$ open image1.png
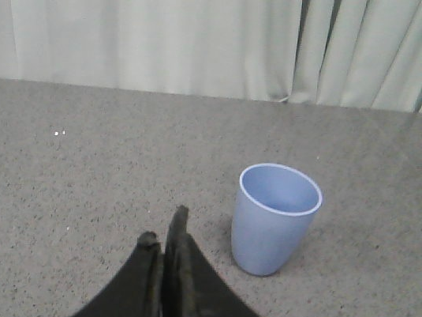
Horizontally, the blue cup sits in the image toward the right.
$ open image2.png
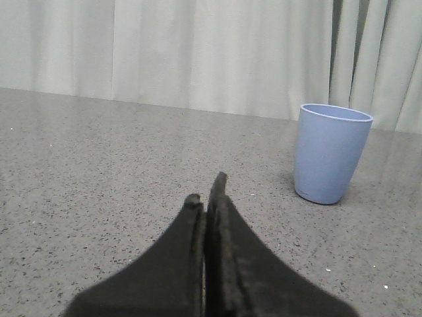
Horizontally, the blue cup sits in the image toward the right.
